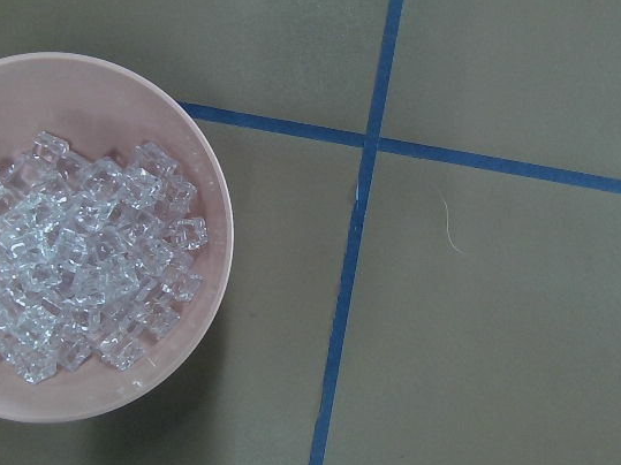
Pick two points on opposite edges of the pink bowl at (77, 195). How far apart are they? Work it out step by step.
Real size ≈ 19.8 cm
Opposite edges: (77, 55), (77, 418)
Size in pixels = 418 - 55 = 363 px
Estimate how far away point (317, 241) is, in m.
0.387
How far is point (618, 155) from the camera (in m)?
0.393
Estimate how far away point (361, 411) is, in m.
0.384
